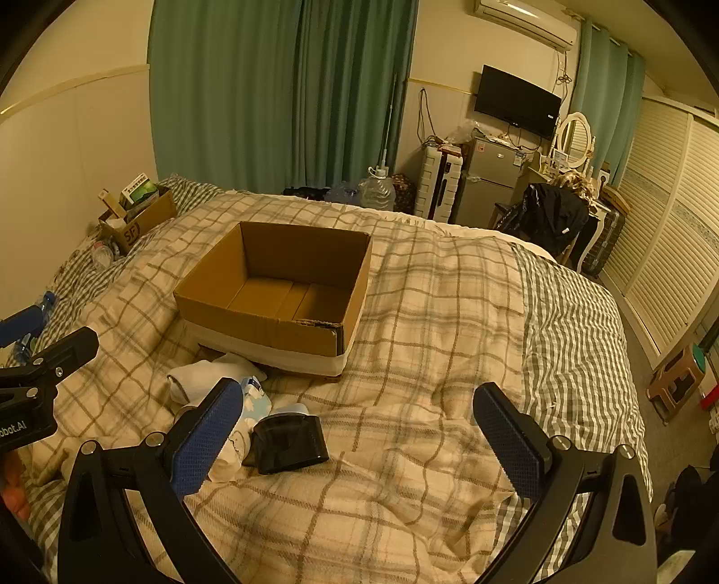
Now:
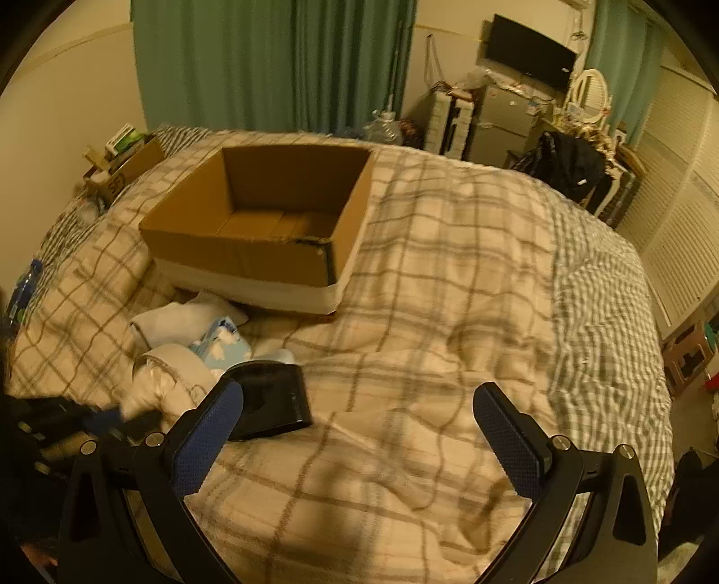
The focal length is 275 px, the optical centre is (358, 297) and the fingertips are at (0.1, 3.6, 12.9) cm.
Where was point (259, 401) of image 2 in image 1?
[286, 444]
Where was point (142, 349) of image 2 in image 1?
[180, 400]
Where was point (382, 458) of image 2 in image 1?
[381, 484]
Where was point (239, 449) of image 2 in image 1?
[269, 480]
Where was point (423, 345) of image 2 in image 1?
[411, 400]
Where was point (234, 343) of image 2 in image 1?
[260, 398]
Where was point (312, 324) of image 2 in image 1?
[322, 383]
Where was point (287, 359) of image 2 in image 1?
[304, 411]
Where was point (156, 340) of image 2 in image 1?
[192, 393]
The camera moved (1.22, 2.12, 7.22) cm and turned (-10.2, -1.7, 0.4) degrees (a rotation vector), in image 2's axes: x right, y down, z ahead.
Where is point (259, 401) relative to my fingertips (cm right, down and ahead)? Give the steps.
Same point in image 1: (286, 444)
Lens distortion: significant, but it mostly cancels in the depth
Corrected for the turn = (286, 444) rotated by (10.2, 1.7, -0.4) degrees = (300, 386)
Shift in x = 300 - 259 = 41 px
Pixels from centre = 300 - 358 = -58 px
Depth = (focal length * move right - pixels from centre * move ahead) / shift = (275 * 1.22 - (-58) * 7.22) / 41 = (335.5 - (-418.76)) / 41 = 754.26 / 41 = 18.4 cm
Right of the camera: about -7.3 cm
Down from the camera: about 7.7 cm
From the fingertips = (right, down, depth) - fingertips = (-7.3, 7.7, 18.4) - (0.1, 3.6, 12.9) = (-7.4, 4.1, 5.5) cm
Would closing now pinch that exact spot? no
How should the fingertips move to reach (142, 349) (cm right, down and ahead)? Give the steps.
Same point in image 1: (180, 400)
Lens distortion: too large to triangulate
Depth: about 20.7 cm
Right of the camera: about -21.4 cm
Down from the camera: about 5.2 cm
From the fingertips = (right, down, depth) - fingertips = (-21.4, 5.2, 20.7) - (0.1, 3.6, 12.9) = (-21.5, 1.6, 7.8) cm
Would closing now pinch that exact spot? no
